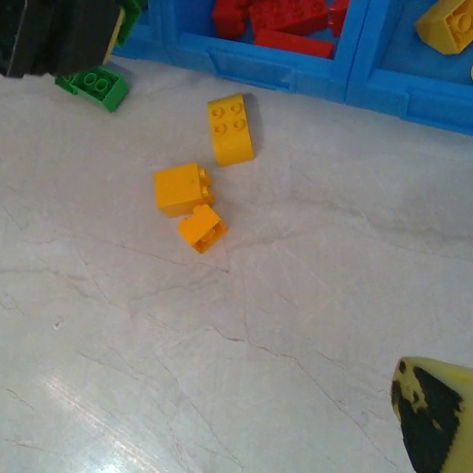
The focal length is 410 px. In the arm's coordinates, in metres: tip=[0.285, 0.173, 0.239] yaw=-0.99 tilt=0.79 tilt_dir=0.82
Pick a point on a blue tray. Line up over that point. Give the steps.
Blue tray: at (353, 77)
Spot straight below the gripper: (264, 362)
Error right in the image ≈ 0.080 m
Error up in the image ≈ 0.189 m
Image right, in the arm's axes = (cos(yaw), sin(yaw)) = (cos(-0.99), sin(-0.99)) = (0.549, -0.836)
Image up, in the arm's axes = (-sin(yaw), cos(yaw)) = (0.836, 0.549)
Move = error right · image right + error up · image up = 0.080 · (0.549, -0.836) + 0.189 · (0.836, 0.549) = (0.202, 0.037) m
New position = tip + move = (0.285, 0.173) + (0.202, 0.037) = (0.487, 0.210) m
Distance to move = √(0.202² + 0.037²) = 0.205 m
Lined up before moving (within 0.02 m)? 0.205 ≥ 0.02, so no
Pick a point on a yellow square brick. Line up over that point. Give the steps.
Yellow square brick: at (182, 187)
Spot straight below the gripper: (264, 362)
Error right in the image ≈ -0.054 m
Error up in the image ≈ 0.135 m
Image right, in the arm's axes = (cos(yaw), sin(yaw)) = (cos(-0.99), sin(-0.99)) = (0.549, -0.836)
Image up, in the arm's axes = (-sin(yaw), cos(yaw)) = (0.836, 0.549)
Move = error right · image right + error up · image up = -0.054 · (0.549, -0.836) + 0.135 · (0.836, 0.549) = (0.083, 0.119) m
New position = tip + move = (0.285, 0.173) + (0.083, 0.119) = (0.368, 0.292) m
Distance to move = √(0.083² + 0.119²) = 0.145 m
Lined up before moving (within 0.02 m)? 0.145 ≥ 0.02, so no
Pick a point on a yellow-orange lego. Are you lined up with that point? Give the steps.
Yellow-orange lego: at (227, 117)
Spot straight below the gripper: (264, 362)
Error right in the image ≈ -0.014 m
Error up in the image ≈ 0.198 m
Image right, in the arm's axes = (cos(yaw), sin(yaw)) = (cos(-0.99), sin(-0.99)) = (0.549, -0.836)
Image up, in the arm's axes = (-sin(yaw), cos(yaw)) = (0.836, 0.549)
Move = error right · image right + error up · image up = -0.014 · (0.549, -0.836) + 0.198 · (0.836, 0.549) = (0.158, 0.120) m
New position = tip + move = (0.285, 0.173) + (0.158, 0.120) = (0.443, 0.293) m
Distance to move = √(0.158² + 0.120²) = 0.198 m
Lined up (within 0.02 m)? 0.198 ≥ 0.02, so no
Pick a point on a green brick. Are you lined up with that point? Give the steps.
Green brick: at (98, 84)
Spot straight below the gripper: (264, 362)
Error right in the image ≈ -0.138 m
Error up in the image ≈ 0.256 m
Image right, in the arm's axes = (cos(yaw), sin(yaw)) = (cos(-0.99), sin(-0.99)) = (0.549, -0.836)
Image up, in the arm's axes = (-sin(yaw), cos(yaw)) = (0.836, 0.549)
Move = error right · image right + error up · image up = -0.138 · (0.549, -0.836) + 0.256 · (0.836, 0.549) = (0.138, 0.256) m
New position = tip + move = (0.285, 0.173) + (0.138, 0.256) = (0.423, 0.429) m
Distance to move = √(0.138² + 0.256²) = 0.291 m
Lined up (within 0.02 m)? 0.291 ≥ 0.02, so no
